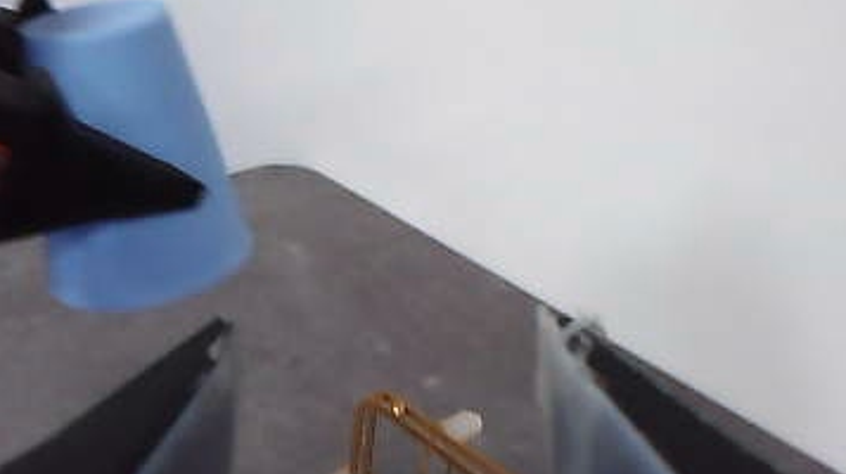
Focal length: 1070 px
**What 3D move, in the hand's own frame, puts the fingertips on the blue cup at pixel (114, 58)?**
Left by 104mm, down by 37mm and forward by 256mm.

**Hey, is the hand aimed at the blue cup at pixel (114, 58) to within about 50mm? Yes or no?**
No.

